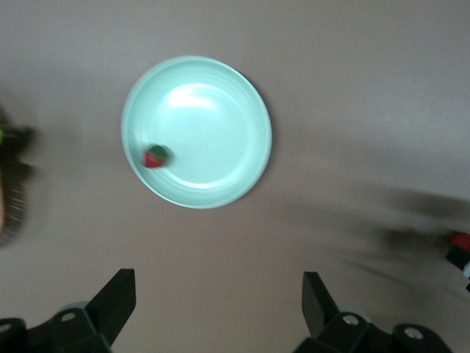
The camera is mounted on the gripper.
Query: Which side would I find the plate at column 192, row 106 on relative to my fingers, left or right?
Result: Going by the photo, left.
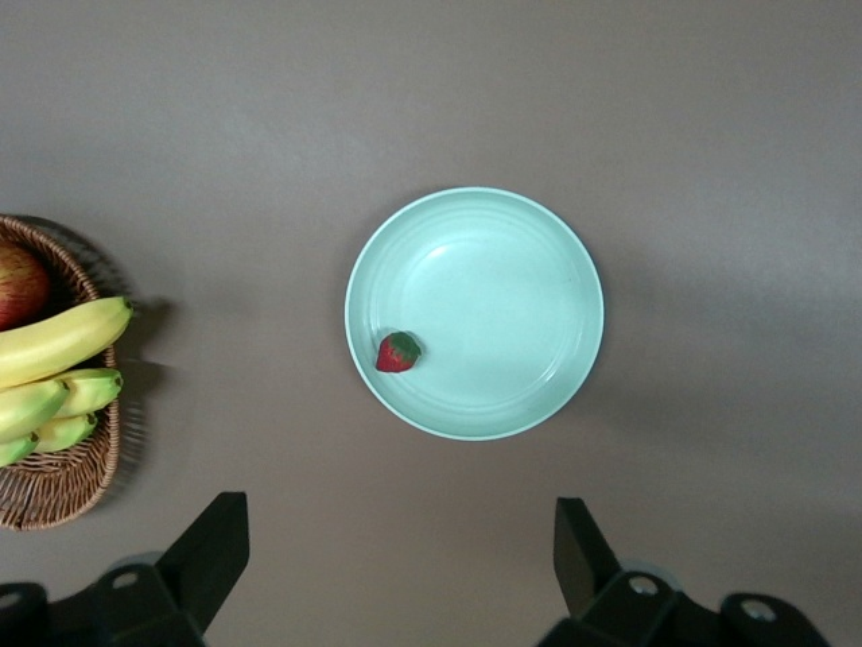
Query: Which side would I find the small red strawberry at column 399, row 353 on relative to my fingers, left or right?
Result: Going by the photo, left.
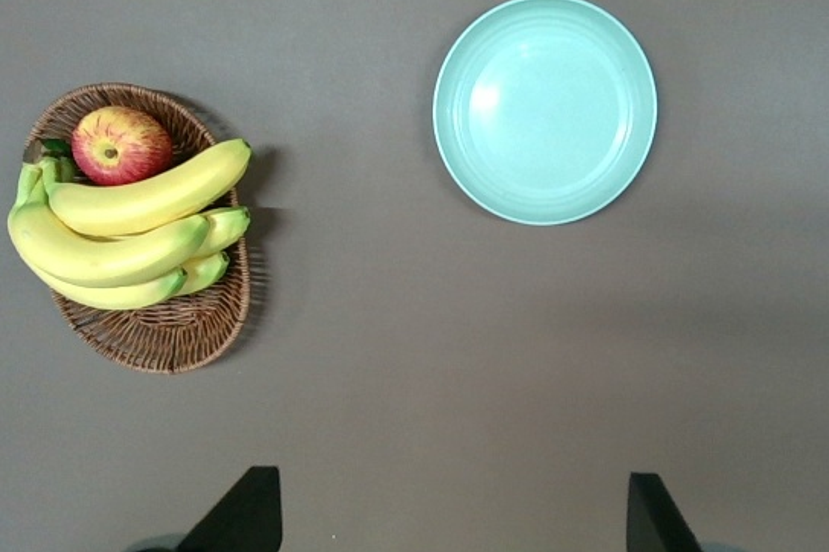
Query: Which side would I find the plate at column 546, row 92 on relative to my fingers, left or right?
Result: Going by the photo, right.
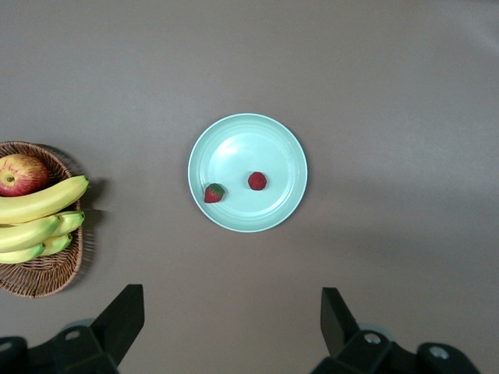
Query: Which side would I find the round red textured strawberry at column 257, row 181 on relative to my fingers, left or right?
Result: Going by the photo, right.
